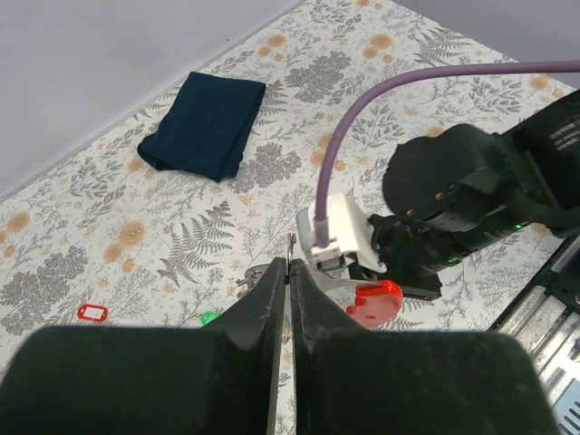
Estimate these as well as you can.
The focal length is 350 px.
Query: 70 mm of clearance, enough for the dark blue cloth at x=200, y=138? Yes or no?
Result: No.
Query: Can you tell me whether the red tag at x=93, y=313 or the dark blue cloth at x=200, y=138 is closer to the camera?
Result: red tag
